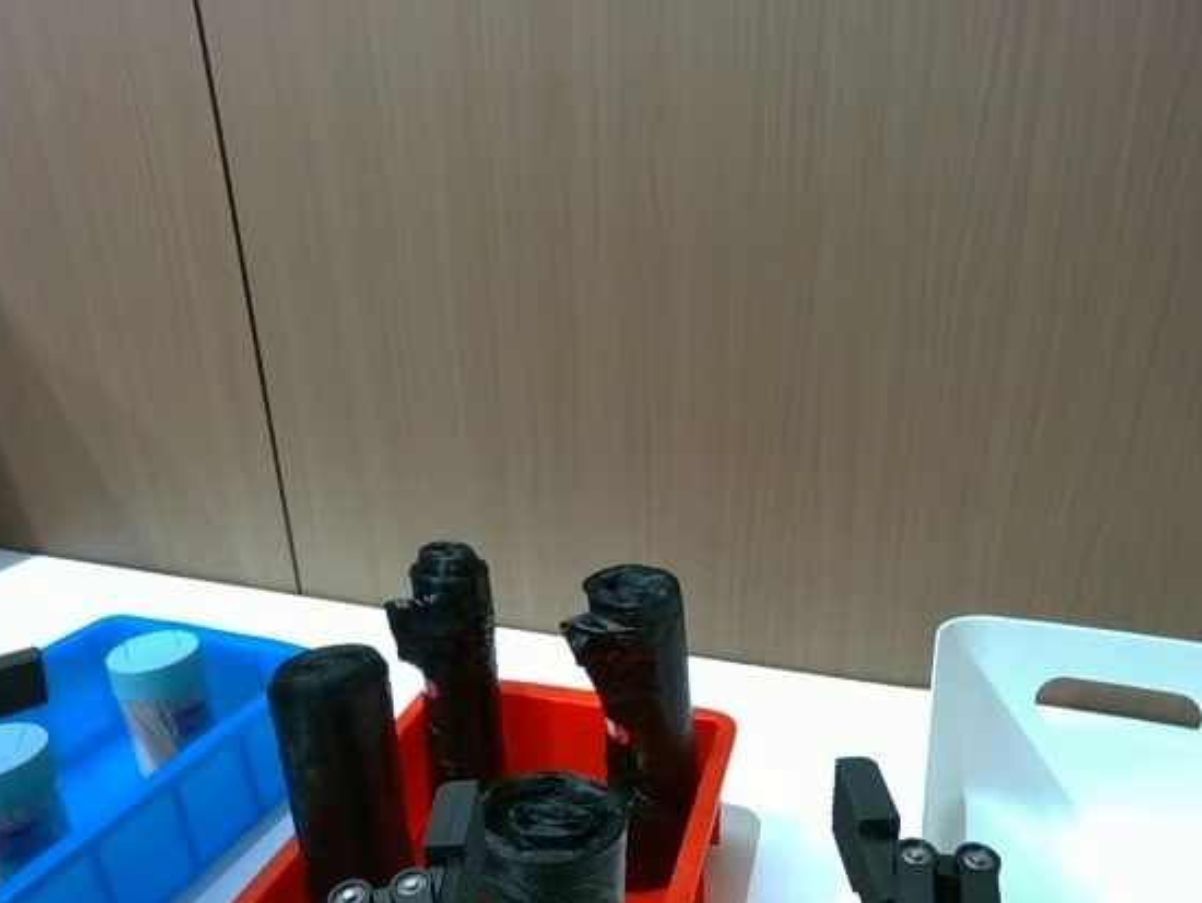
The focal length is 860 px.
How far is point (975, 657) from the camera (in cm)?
46.5
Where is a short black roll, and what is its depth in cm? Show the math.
Position in the image: (328, 698)
Edges: (296, 829), (404, 815)
Size in pixels = sqrt((404 - 296)^2 + (829 - 815)^2) = 109 px
Real size ≈ 4.1 cm
Distance = focal length * real size / size in pixels = 860 * 4.1 / 109 = 32.3 cm
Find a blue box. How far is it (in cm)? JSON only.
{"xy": [145, 836], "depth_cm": 40.4}
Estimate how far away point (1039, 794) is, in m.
0.481
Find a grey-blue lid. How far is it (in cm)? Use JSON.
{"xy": [158, 665], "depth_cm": 48.2}
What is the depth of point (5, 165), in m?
0.683
